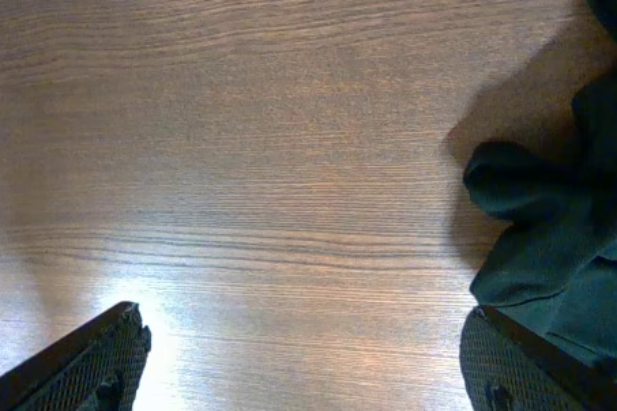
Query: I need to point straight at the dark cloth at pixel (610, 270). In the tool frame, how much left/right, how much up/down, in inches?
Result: right by 7.4 / down by 3.9
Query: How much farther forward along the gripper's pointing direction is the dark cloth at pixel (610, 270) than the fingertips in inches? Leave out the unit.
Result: 5.8
